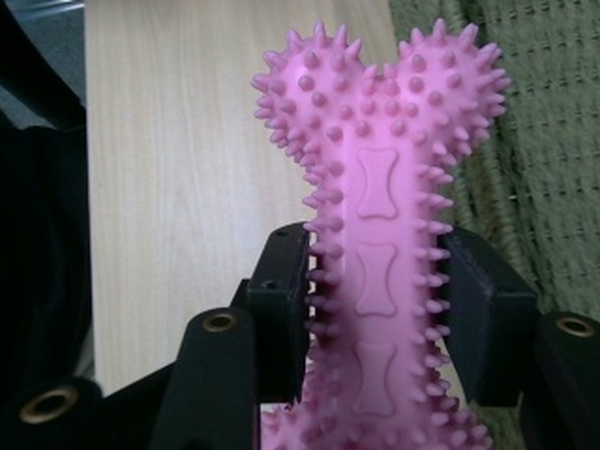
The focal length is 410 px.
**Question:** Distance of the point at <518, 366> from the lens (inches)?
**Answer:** Looks like 2.6 inches.

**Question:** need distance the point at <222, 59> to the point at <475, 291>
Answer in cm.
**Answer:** About 29.7 centimetres, straight-line.

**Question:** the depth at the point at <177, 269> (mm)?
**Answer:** Depth: 287 millimetres.

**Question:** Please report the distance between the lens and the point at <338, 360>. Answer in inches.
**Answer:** Somewhere near 2.9 inches.

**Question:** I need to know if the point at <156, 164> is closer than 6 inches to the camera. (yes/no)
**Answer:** No.

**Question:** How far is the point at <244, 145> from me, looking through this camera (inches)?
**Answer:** Its depth is about 11.7 inches.

